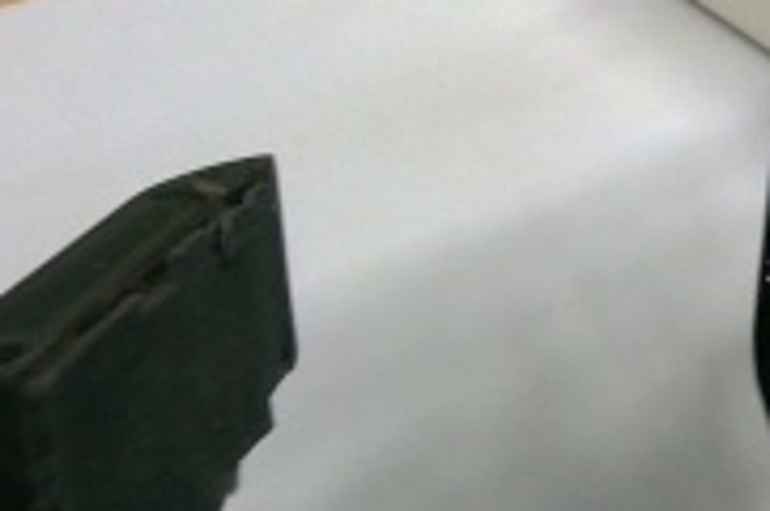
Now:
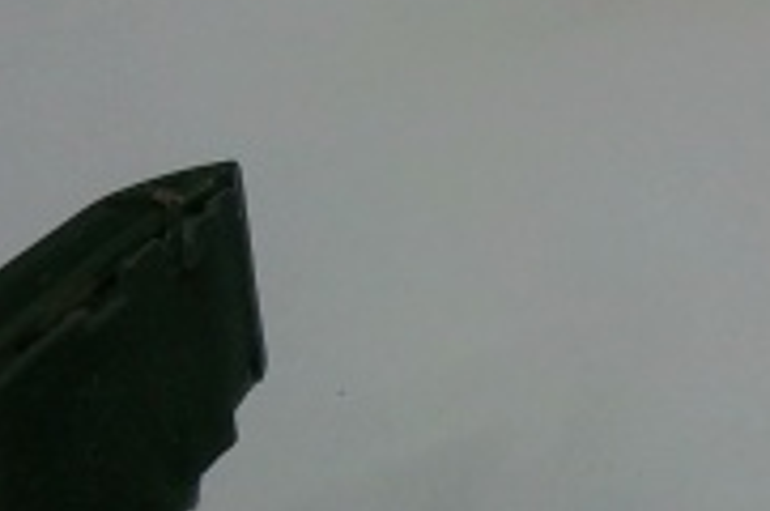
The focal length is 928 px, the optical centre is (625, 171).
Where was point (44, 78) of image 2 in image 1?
out of view
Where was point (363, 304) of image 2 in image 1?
out of view
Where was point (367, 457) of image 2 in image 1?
out of view
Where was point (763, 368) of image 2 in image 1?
out of view
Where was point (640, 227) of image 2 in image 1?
out of view
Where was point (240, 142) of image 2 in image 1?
out of view
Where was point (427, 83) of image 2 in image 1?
out of view
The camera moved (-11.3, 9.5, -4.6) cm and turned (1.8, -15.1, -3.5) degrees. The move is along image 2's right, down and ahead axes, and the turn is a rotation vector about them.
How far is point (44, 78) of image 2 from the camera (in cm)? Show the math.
Match in image 1: out of view, so can't triangulate
Depth by eye ≈ 29.1 cm
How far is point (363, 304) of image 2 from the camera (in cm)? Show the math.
Match in image 1: out of view, so can't triangulate
Depth by eye ≈ 21.7 cm
